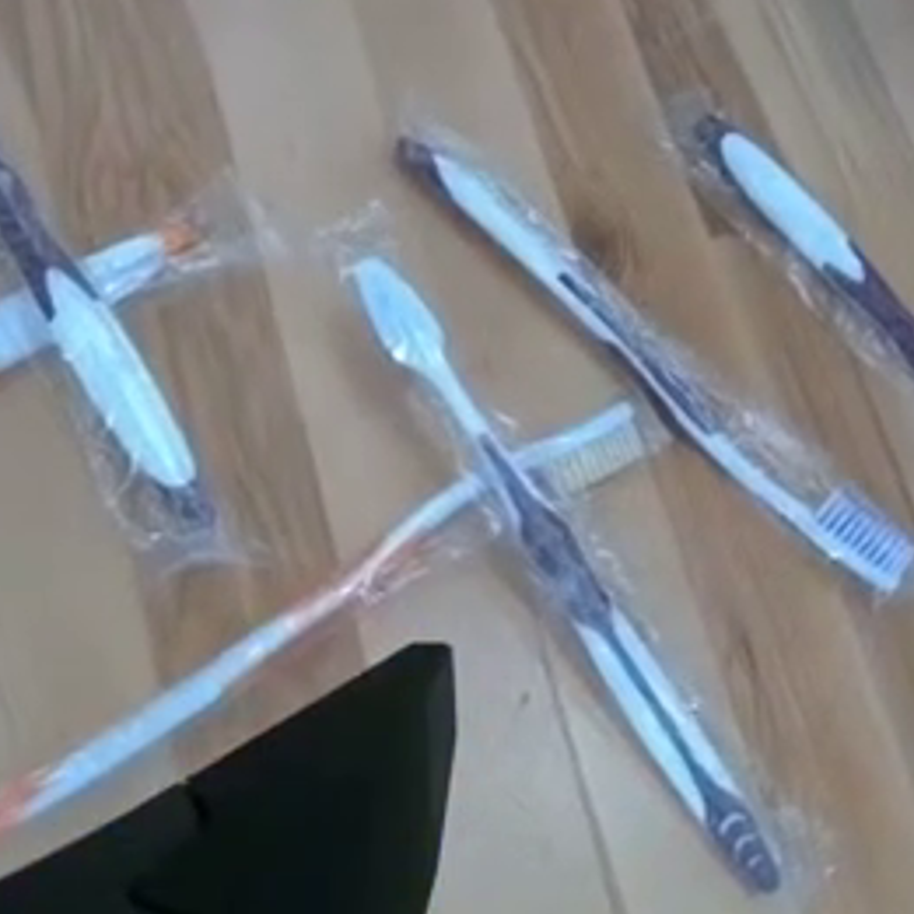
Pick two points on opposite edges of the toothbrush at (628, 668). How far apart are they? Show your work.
True size ≈ 18.6 cm
Opposite edges: (363, 264), (773, 887)
Apparent size = √((773 - 363)² + (887 - 264)²) = 746 px
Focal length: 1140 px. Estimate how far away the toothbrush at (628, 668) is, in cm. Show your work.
Depth = focal length × true size / apparent size = 1140 × 18.6 / 746 = 28.4 cm
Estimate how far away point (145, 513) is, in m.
0.266
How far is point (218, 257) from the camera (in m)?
0.293
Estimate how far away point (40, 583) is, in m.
0.255
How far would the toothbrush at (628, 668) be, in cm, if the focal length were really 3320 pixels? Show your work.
Depth = focal length × true size / apparent size = 3320 × 18.6 / 746 = 82.8 cm
